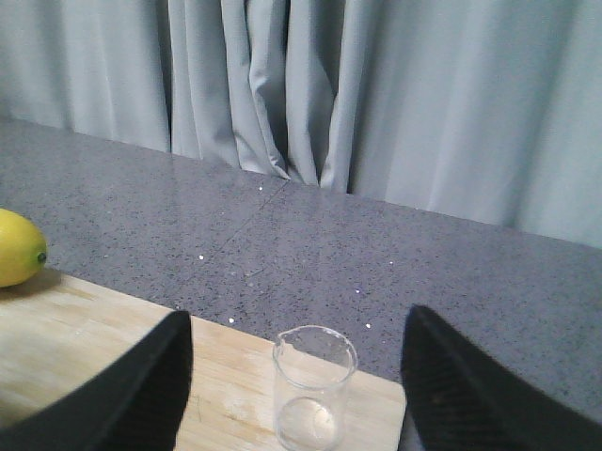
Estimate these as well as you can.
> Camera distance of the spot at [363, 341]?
0.388 m
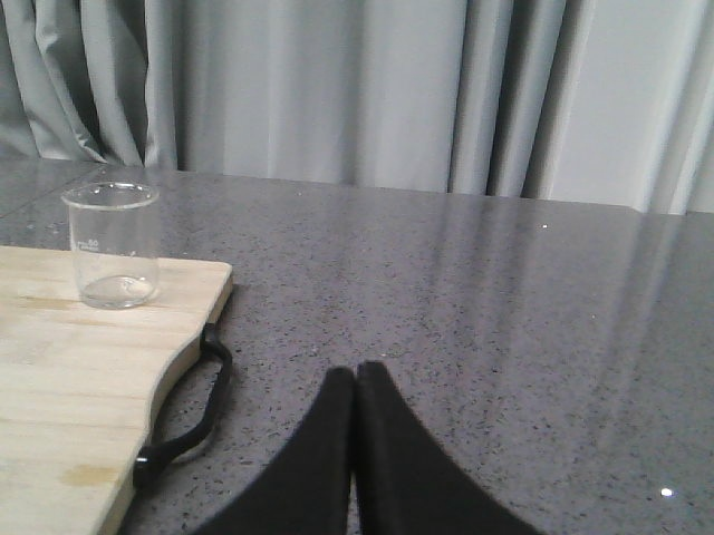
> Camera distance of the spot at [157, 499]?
0.210 m
